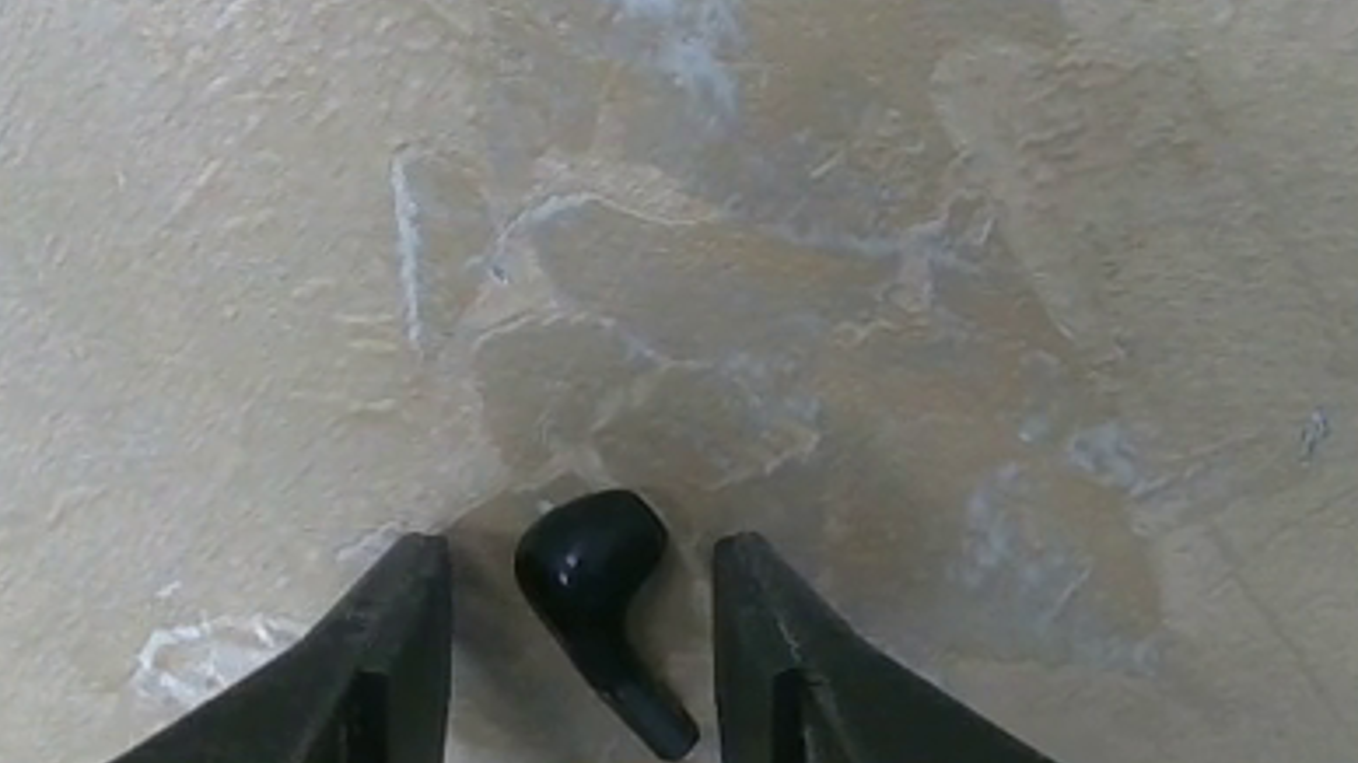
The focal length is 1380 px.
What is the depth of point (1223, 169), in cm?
14.5
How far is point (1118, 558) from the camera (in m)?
0.154
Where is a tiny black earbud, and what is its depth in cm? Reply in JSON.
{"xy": [600, 603], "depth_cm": 14.9}
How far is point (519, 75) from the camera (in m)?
0.142
